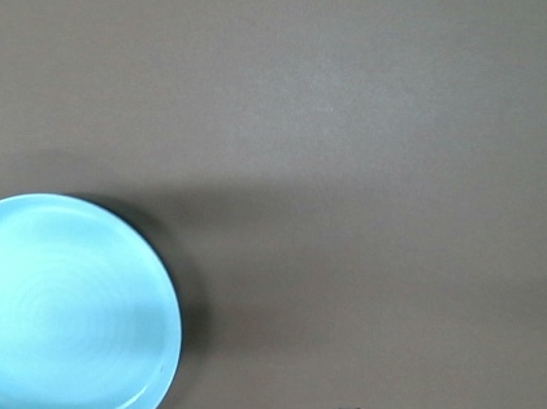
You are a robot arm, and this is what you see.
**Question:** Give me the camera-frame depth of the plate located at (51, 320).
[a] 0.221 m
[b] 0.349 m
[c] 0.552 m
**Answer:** [b]

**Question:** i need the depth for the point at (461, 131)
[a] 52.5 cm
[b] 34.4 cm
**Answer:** [b]

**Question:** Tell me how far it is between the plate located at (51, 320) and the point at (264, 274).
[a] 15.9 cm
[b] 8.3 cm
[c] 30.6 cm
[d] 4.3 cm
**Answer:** [a]

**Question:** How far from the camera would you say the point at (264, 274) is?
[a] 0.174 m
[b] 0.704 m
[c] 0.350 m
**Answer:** [c]

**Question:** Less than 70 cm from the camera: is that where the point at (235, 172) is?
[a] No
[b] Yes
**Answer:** [b]

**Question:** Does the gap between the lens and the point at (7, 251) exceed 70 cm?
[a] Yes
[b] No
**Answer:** [b]

